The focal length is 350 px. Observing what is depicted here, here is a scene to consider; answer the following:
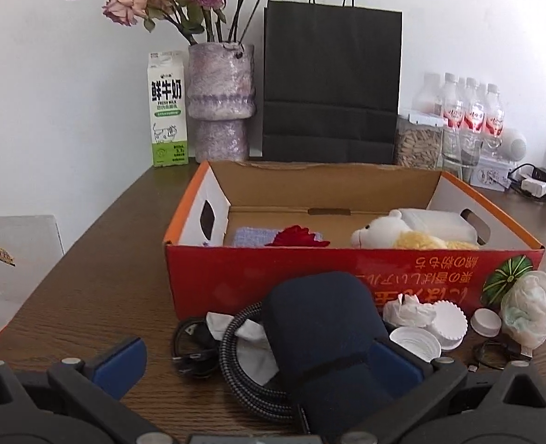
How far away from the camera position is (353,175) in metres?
0.452

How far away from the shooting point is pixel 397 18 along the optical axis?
53.8 cm

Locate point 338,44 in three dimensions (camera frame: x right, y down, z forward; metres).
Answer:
(0.123, -0.330, 0.581)

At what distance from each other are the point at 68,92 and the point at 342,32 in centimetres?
63.3

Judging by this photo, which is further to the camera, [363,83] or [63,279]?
[363,83]

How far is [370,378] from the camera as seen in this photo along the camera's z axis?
16.9cm

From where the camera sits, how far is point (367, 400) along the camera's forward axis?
6.23 inches

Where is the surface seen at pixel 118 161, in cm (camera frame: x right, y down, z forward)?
(-37.0, -15.2, 77.8)

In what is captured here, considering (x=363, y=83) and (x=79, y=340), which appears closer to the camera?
(x=79, y=340)

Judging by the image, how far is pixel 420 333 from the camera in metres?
0.235

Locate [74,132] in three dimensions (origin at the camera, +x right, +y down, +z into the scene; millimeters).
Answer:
(-486, -233, 744)

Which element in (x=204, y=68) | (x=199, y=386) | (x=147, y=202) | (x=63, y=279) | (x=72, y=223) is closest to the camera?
(x=199, y=386)

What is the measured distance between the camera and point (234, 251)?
0.764 ft

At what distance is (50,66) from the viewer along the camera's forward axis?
2.197ft

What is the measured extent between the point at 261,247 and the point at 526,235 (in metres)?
0.259

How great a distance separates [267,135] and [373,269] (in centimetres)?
45.1

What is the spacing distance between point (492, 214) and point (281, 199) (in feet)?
0.882

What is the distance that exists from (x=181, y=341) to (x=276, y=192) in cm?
26.0

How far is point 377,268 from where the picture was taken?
9.59 inches

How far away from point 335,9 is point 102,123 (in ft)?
1.870

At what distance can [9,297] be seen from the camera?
958 mm

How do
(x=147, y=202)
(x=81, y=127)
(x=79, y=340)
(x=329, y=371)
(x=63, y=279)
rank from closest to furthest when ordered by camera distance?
(x=329, y=371), (x=79, y=340), (x=63, y=279), (x=147, y=202), (x=81, y=127)

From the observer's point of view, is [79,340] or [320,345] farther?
[79,340]
